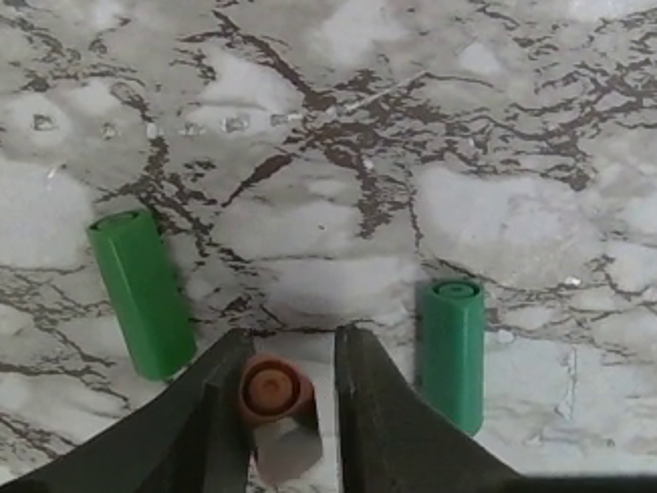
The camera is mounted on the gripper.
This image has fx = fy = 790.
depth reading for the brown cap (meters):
0.130
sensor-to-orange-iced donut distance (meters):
Not in this picture
